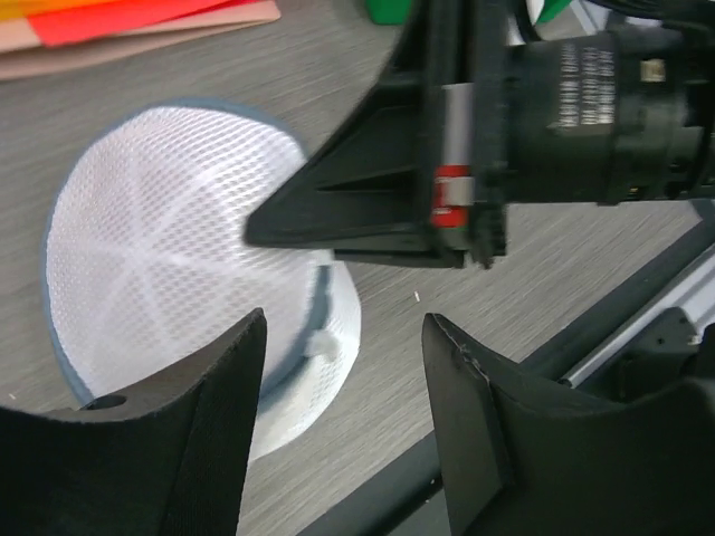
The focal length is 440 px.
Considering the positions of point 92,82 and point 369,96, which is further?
point 92,82

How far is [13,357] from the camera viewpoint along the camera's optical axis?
27.2 centimetres

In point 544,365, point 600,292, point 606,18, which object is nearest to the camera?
point 544,365

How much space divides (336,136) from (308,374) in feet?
0.32

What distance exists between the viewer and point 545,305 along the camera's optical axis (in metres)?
0.40

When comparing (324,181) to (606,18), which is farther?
(606,18)

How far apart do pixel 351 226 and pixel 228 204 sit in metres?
0.06

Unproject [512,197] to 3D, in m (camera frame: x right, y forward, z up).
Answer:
(0.055, 0.157, 0.026)

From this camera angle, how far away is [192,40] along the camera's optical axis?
0.35 m

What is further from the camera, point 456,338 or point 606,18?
point 606,18

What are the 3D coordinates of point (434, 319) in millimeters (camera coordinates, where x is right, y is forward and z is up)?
(23, 134, -15)

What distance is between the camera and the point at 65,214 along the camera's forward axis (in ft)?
0.73

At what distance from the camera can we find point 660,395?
0.138 feet

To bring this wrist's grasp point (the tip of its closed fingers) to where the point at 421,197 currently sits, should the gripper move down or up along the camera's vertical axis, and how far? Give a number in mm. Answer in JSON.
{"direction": "up", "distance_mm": 42}

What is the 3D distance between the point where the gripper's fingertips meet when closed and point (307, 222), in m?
0.04

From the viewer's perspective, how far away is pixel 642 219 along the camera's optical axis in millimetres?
460

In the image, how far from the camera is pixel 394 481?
1.076 ft

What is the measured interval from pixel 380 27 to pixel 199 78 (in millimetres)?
178

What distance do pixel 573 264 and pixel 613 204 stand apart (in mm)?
295

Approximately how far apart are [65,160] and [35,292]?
0.310 ft

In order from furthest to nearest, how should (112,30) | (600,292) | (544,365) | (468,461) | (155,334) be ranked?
(600,292), (544,365), (112,30), (155,334), (468,461)

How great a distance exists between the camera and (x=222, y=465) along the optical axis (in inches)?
3.75

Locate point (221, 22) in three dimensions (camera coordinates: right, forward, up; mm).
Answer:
(-112, 354, 202)

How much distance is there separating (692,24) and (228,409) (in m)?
0.17

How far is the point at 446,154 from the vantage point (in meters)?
0.14

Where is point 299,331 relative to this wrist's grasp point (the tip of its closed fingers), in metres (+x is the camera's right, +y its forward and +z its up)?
(-0.019, 0.020, -0.005)

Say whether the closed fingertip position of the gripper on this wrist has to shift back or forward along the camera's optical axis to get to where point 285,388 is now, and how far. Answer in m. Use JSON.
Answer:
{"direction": "forward", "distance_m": 0.024}
